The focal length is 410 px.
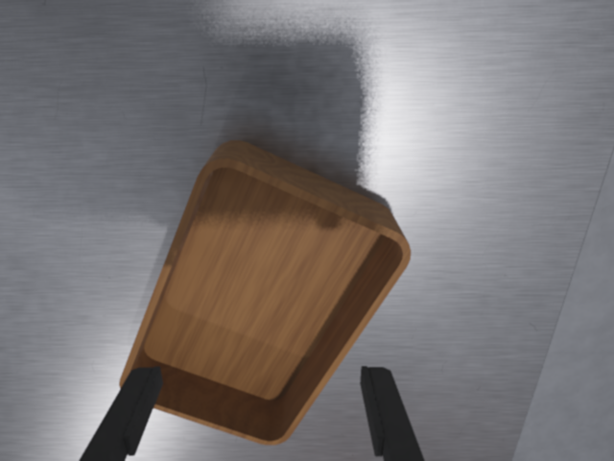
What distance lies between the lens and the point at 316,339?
0.709 ft

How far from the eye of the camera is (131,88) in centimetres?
16.2

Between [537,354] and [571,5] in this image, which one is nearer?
[571,5]

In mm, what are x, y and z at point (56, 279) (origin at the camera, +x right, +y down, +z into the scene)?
(-128, 25, 200)

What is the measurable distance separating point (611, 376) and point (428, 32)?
1.705 meters

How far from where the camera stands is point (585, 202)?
190mm

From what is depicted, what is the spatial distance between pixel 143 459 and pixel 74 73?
235 millimetres

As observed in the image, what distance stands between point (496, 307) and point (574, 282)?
1273 mm

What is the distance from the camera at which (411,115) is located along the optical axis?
0.560 feet

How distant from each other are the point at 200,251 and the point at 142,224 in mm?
30

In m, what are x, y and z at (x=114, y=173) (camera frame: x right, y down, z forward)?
(-0.086, -0.025, 0.177)

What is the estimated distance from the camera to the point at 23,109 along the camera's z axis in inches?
6.47

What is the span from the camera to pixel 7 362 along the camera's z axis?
0.222 metres

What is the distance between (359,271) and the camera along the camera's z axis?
7.82 inches

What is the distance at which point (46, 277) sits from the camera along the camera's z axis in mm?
199

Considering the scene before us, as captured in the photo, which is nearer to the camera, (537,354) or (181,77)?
(181,77)
